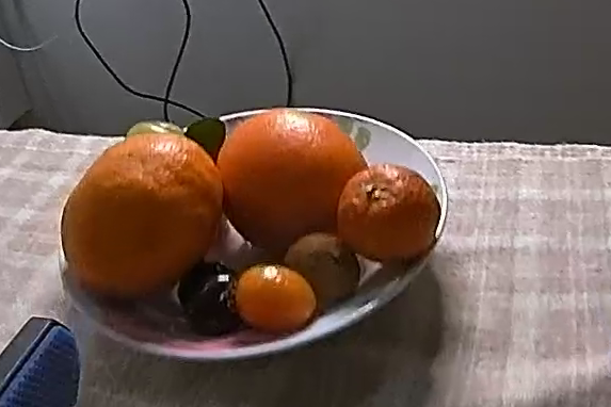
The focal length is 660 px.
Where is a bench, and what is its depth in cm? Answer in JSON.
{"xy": [608, 238], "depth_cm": 29.2}
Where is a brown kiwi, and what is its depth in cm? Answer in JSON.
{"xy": [325, 264], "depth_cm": 24.7}
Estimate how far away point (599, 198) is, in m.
0.318
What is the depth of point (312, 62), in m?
0.689
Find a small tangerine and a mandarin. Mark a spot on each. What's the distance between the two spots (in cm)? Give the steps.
Small tangerine: pixel (274, 298), depth ≈ 23.2 cm
Mandarin: pixel (389, 211), depth ≈ 23.8 cm
Gap across the image ≈ 5.2 cm
Depth gap = 23.8 - 23.2 = 0.6 cm
Distance = sqrt(gap across the image^2 + depth gap^2) = sqrt(5.2^2 + 0.6^2) = 5.2 cm
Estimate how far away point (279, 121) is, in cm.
28.0
